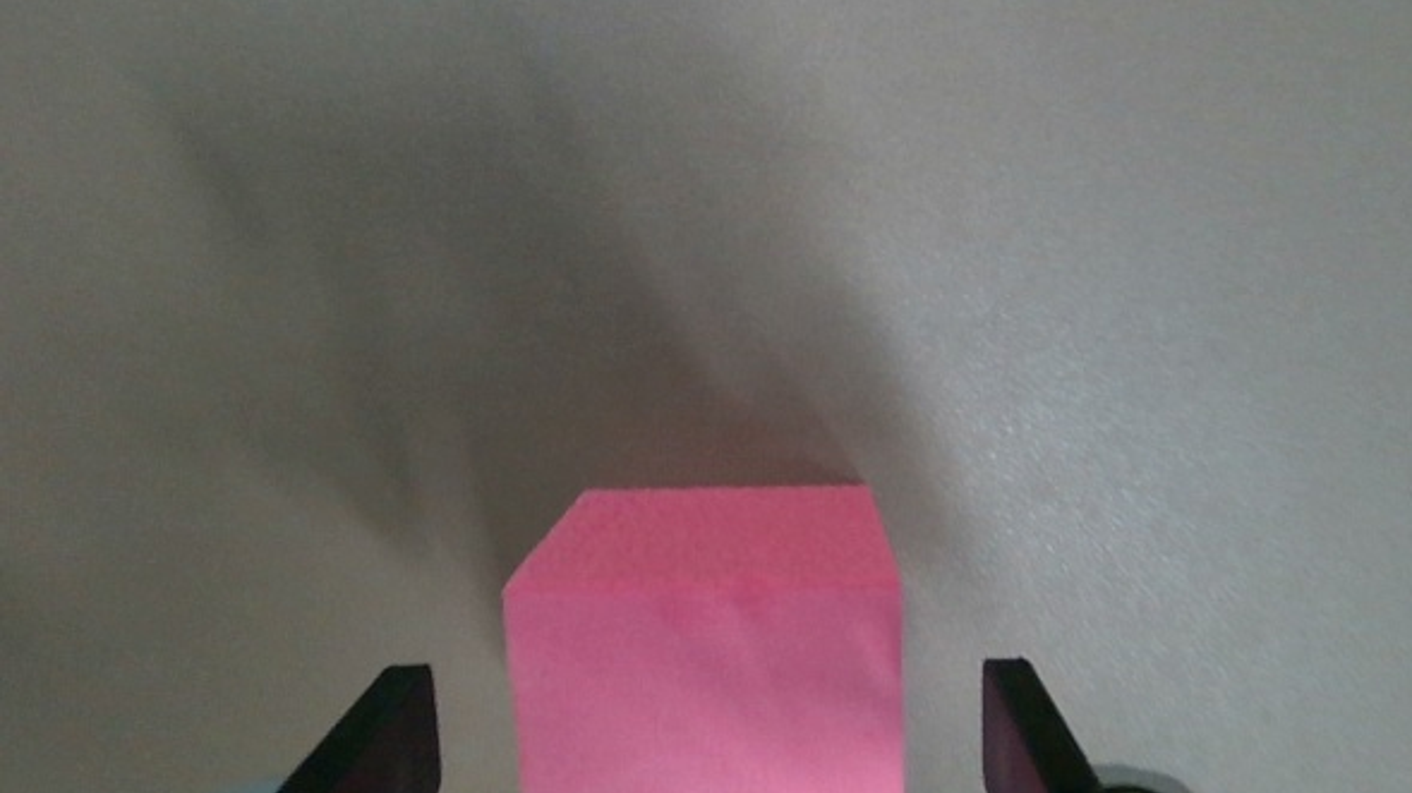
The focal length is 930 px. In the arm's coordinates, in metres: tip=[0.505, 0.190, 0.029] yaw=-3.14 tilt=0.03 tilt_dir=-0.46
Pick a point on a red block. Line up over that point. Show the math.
Red block: at (710, 695)
Where the gripper would land: (711, 674)
Error right in the image ≈ 0.002 m
Error up in the image ≈ 0.011 m, ignoring height (the point only appears below the landing spot because of the viewpoint)
Image right, in the arm's axes = (cos(yaw), sin(yaw)) = (cos(-3.14), sin(-3.14)) = (-1.000, -0.002)
Image up, in the arm's axes = (-sin(yaw), cos(yaw)) = (0.002, -1.000)
Move = error right × image right + error up × image up = 0.002 × (-1.000, -0.002) + 0.011 × (0.002, -1.000) = (-0.002, -0.011) m
New position = tip + move = (0.505, 0.190) + (-0.002, -0.011) = (0.503, 0.179) m
Distance to move = √((-0.002)² + (-0.011)²) = 0.011 m
Lined up already (within 0.02 m)? 0.011 < 0.02, so yes
